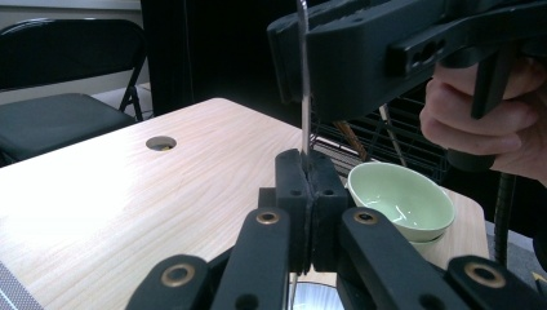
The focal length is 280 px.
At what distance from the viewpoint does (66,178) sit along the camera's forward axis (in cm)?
37.3

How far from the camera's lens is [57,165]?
1.281 feet

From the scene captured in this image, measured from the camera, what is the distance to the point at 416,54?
8.7 centimetres

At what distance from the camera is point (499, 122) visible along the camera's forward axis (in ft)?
0.450

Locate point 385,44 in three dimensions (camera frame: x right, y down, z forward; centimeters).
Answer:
(3.4, -3.4, 8.5)

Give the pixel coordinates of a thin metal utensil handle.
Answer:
(303, 97)

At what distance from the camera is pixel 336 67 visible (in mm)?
86

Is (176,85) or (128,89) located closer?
(128,89)

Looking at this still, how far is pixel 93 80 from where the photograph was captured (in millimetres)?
1484

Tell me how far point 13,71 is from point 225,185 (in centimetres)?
61.1

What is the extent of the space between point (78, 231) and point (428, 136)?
352mm

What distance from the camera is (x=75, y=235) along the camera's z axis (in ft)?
0.989

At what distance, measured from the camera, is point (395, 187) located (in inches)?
14.70

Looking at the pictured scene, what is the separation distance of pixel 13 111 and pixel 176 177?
0.866 meters

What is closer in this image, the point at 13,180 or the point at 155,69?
the point at 13,180

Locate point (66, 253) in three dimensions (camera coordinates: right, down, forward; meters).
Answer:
(-0.212, 0.101, 0.283)

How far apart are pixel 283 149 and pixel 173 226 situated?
26.2cm

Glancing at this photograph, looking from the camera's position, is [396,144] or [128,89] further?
[128,89]
